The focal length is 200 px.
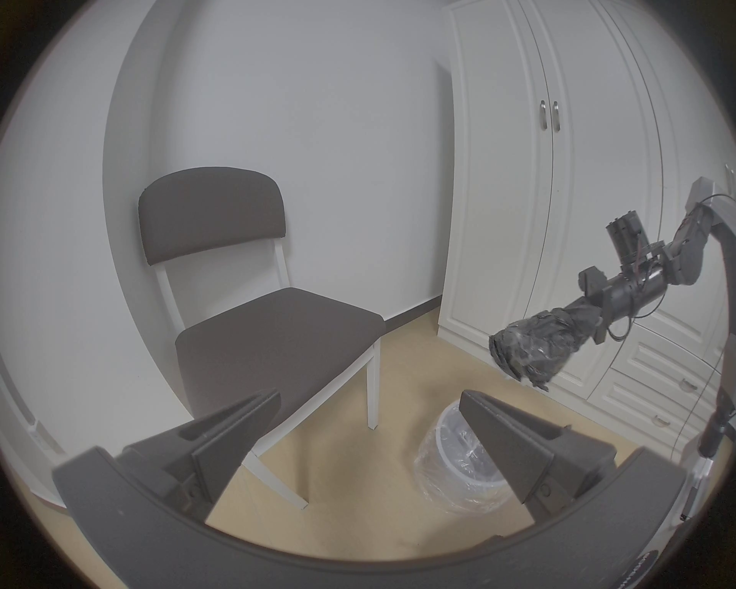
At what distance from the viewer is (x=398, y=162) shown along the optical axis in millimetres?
792

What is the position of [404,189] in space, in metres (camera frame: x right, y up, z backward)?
(0.176, 0.501, -0.866)

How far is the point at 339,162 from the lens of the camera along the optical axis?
637 mm

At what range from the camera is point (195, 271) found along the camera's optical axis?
46.2cm

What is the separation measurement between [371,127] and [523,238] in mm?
727

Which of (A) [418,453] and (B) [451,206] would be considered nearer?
(A) [418,453]

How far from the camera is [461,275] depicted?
85.8 cm

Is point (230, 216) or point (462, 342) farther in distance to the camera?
point (462, 342)

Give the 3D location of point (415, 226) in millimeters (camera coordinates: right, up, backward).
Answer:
(254, 357, -997)

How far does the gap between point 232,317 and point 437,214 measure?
1.124 m

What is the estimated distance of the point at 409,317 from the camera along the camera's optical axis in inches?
48.41

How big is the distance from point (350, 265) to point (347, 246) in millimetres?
84

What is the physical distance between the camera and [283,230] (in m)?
0.559

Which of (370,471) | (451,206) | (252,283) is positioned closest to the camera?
(370,471)

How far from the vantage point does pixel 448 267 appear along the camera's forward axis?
2.964 feet

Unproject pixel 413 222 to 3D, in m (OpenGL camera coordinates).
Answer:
(0.238, 0.374, -0.980)

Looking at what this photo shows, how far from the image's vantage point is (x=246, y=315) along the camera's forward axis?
0.436 metres

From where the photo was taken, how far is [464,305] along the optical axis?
2.900 ft

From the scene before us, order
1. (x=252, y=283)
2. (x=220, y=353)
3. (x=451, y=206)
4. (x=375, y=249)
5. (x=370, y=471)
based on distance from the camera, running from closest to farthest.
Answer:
(x=220, y=353) < (x=370, y=471) < (x=252, y=283) < (x=375, y=249) < (x=451, y=206)

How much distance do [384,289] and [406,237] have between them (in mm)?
293

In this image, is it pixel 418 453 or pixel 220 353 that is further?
pixel 418 453

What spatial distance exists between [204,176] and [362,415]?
0.863 metres

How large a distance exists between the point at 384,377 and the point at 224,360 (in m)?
0.669
